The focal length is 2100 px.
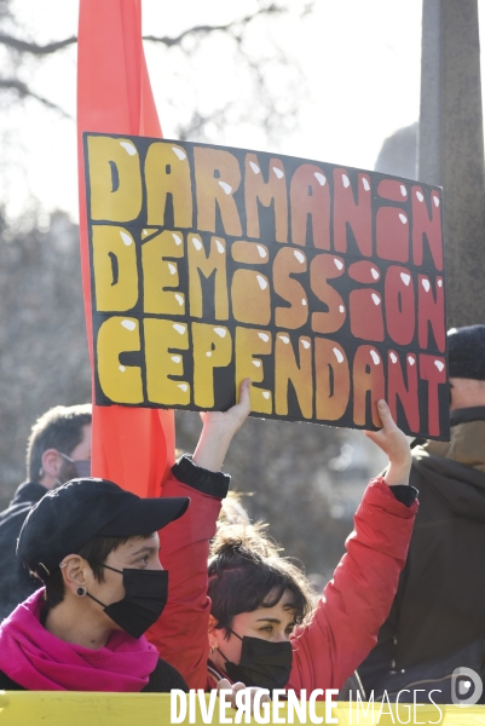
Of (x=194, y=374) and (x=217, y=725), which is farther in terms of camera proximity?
(x=194, y=374)

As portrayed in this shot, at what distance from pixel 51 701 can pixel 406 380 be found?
7.90 feet

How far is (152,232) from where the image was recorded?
5.37 metres

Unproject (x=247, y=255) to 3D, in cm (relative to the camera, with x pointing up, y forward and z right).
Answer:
(29, 560, 1)

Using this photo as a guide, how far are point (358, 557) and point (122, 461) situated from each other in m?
0.67

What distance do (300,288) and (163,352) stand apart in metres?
0.59

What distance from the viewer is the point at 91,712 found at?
12.2 feet

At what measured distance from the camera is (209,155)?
556 cm

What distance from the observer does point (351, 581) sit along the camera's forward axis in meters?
5.51

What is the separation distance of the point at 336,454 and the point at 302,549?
2331mm

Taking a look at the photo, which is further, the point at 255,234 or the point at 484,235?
the point at 484,235

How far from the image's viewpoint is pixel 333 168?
19.3 ft

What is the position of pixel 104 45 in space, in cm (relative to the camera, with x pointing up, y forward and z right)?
(90, 595, -39)

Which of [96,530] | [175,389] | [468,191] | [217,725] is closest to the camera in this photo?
[217,725]

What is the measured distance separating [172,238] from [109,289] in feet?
0.97

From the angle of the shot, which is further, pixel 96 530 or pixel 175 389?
pixel 175 389

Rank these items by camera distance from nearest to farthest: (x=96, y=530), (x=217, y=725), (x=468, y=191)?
(x=217, y=725), (x=96, y=530), (x=468, y=191)

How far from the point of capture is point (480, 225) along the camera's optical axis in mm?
8492

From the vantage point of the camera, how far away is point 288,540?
111 feet

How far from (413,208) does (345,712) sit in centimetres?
249

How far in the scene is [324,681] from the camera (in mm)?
5404

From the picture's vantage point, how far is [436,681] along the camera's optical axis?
5.92 m

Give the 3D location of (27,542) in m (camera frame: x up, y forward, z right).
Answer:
(-0.38, 4.45, -0.46)
